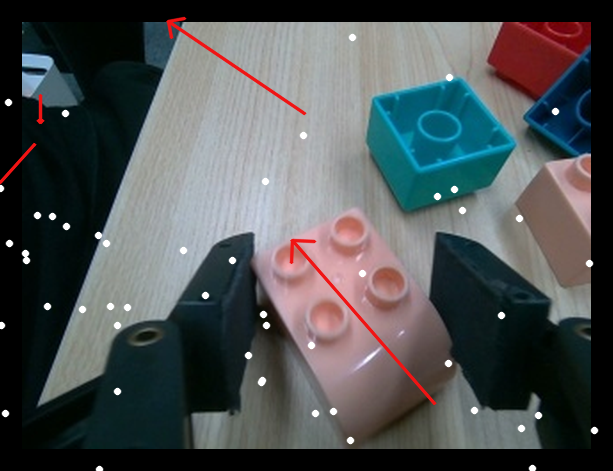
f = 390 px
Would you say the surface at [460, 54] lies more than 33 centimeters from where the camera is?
nope
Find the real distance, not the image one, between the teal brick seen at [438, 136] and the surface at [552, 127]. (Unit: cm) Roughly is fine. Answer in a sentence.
The direct distance between the teal brick seen at [438, 136] and the surface at [552, 127] works out to 5 centimeters.
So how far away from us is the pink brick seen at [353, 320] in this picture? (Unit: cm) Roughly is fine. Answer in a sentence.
From the viewpoint of this photo, the pink brick seen at [353, 320] is 9 centimeters away.
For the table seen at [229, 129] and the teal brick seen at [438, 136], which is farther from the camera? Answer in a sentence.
For the table seen at [229, 129] versus the teal brick seen at [438, 136], the deeper object is the table.
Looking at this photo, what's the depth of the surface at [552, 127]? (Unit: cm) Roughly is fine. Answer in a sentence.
In this image, the depth of the surface at [552, 127] is roughly 13 centimeters.
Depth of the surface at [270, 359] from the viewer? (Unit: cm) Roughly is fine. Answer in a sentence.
Relative to the camera, the surface at [270, 359] sits at a depth of 10 centimeters.
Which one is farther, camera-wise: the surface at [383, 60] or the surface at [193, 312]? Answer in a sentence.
Comparing how far the surface at [383, 60] and the surface at [193, 312] are from the camera, the farther is the surface at [383, 60].
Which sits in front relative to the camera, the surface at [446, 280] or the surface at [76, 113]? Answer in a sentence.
Measured from the camera, the closer of the surface at [446, 280] and the surface at [76, 113] is the surface at [446, 280].
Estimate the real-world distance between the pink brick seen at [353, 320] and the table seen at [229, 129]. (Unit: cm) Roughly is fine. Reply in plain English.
Straight-line distance, the pink brick seen at [353, 320] to the table seen at [229, 129]: 9 centimeters.
